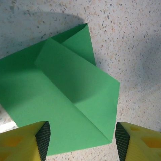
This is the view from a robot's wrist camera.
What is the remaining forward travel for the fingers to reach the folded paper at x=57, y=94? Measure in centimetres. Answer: 3.7 centimetres
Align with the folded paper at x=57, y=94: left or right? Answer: left
